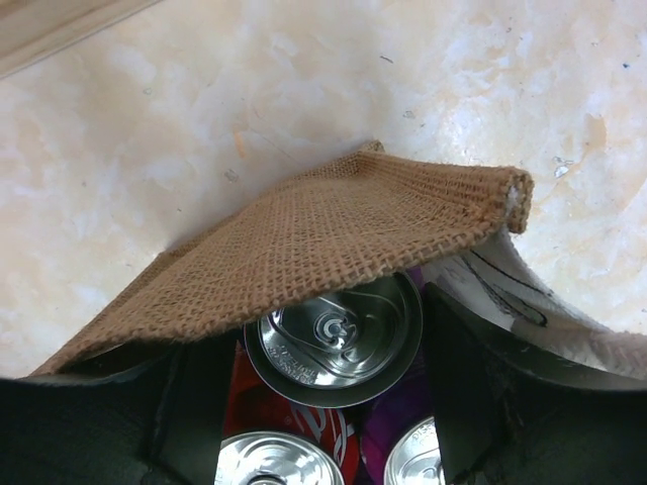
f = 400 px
**Who's closer to the camera, pixel (328, 46) or pixel (516, 213)?**
Pixel (516, 213)

**What's the distance to pixel (330, 316) from the camera position?**
0.118 meters

**does pixel (610, 84) sit further than 0.1 meters away from the lens
Yes or no?**
Yes

**How far is pixel (610, 84) to pixel (330, 316)?**
0.215 meters

**How far does the camera sit from pixel (302, 154)?**
0.220 meters

**Please tell me whether pixel (91, 192) or pixel (428, 295) is farther from the camera.**
Pixel (91, 192)

**Taking depth into account, what's the distance between pixel (91, 192) and pixel (302, 154)?**
0.121 meters

**In three-dimensional space, how far apart are pixel (516, 213) and pixel (328, 46)?**
0.170 meters

